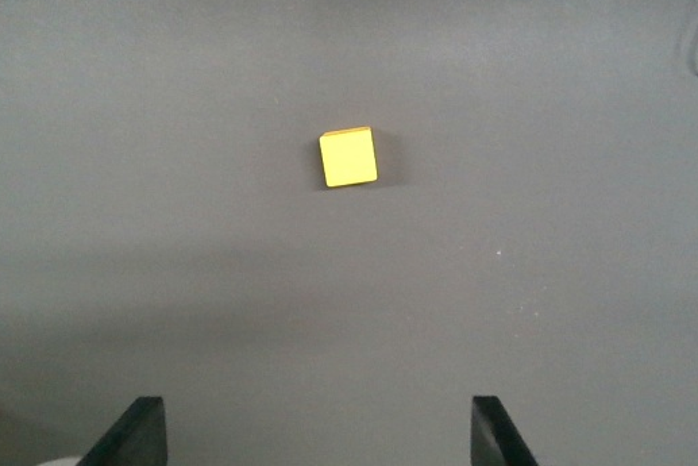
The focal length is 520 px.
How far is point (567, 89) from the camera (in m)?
0.54
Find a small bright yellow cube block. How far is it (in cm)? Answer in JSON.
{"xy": [346, 147], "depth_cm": 50.8}
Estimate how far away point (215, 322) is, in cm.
61.4
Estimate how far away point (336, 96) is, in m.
0.55
